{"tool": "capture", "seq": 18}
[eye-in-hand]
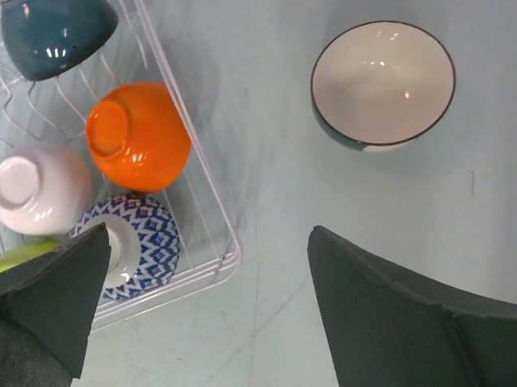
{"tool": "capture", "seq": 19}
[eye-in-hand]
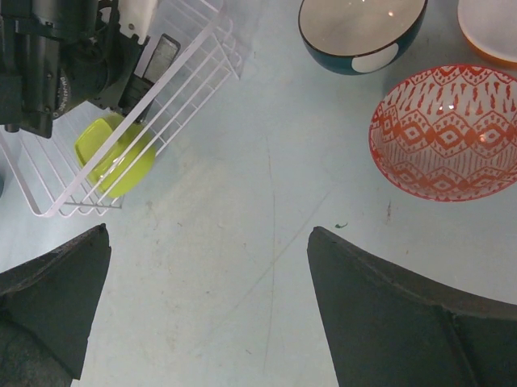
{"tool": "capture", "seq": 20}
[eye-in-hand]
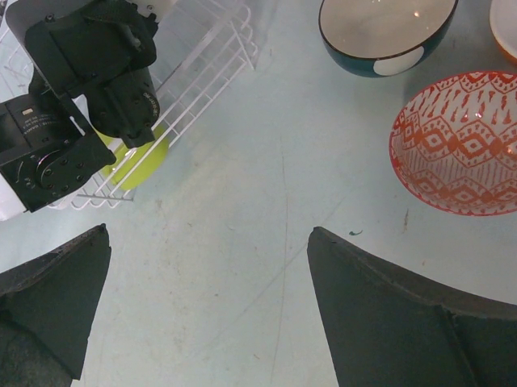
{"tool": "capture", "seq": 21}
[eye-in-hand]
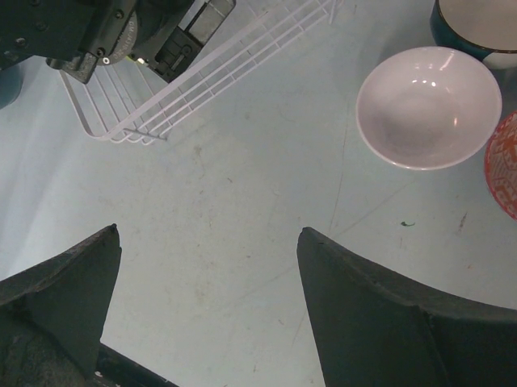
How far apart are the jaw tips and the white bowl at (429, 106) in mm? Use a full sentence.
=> From the fingertips, the distance to the white bowl at (429, 106) comes to 308 mm.
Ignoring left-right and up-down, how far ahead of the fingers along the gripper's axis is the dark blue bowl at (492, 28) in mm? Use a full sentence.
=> The forward distance from the fingertips along the gripper's pointing direction to the dark blue bowl at (492, 28) is 244 mm.
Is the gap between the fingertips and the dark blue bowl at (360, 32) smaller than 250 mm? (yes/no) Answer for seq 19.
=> no
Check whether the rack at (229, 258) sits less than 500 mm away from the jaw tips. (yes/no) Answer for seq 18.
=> yes
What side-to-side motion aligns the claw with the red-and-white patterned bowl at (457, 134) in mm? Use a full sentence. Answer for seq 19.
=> With respect to the gripper tips, the lateral displacement of the red-and-white patterned bowl at (457, 134) is 221 mm to the right.
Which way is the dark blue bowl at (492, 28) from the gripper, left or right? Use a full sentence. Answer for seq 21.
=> The side of the gripper that the dark blue bowl at (492, 28) is on is the right.
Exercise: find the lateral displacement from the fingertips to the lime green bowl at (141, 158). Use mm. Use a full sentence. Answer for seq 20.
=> The left/right gap between the gripper fingers and the lime green bowl at (141, 158) measures 82 mm to the left.
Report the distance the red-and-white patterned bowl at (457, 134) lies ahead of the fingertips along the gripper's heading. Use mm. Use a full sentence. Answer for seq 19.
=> Ignoring sideways offset, the red-and-white patterned bowl at (457, 134) is ahead of the fingertips along the tool axis by 152 mm.
